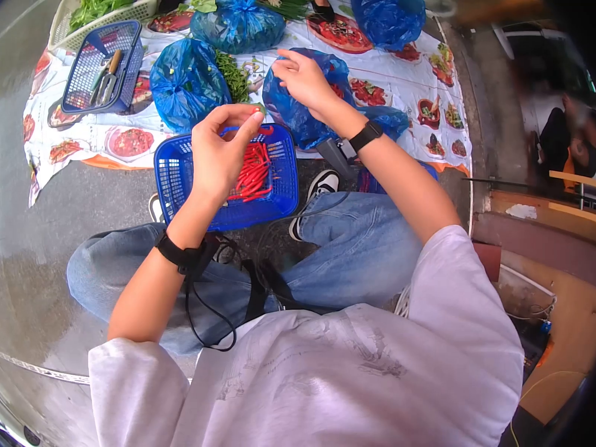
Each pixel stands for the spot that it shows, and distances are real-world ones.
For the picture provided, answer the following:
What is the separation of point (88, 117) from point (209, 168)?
0.730 metres

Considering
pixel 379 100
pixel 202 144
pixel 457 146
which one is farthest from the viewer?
pixel 457 146

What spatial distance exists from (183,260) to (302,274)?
11.11 inches

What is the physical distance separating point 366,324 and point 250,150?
554 millimetres

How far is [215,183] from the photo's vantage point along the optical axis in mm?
257

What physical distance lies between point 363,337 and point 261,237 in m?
0.568

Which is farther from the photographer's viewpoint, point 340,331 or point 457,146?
point 457,146

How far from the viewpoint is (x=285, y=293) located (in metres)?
0.470

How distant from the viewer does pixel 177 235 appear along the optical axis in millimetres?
247

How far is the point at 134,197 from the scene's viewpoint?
61.2cm

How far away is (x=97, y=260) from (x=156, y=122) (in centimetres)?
56.4

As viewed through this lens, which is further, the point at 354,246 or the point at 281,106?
the point at 281,106

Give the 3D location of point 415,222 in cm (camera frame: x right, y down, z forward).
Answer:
(17.7, -0.1, 31.2)

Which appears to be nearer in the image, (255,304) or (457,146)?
(255,304)

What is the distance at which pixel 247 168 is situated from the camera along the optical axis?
0.644 m

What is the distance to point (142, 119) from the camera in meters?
0.573

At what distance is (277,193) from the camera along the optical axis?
2.198 ft

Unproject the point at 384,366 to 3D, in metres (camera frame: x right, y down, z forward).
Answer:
(0.109, 0.169, 0.222)

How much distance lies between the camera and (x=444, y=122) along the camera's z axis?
3.355 feet

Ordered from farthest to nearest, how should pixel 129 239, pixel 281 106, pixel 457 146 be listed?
pixel 457 146 → pixel 281 106 → pixel 129 239

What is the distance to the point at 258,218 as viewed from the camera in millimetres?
565

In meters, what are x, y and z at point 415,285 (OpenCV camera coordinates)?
(0.161, 0.083, 0.274)

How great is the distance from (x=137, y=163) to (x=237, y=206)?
379 millimetres
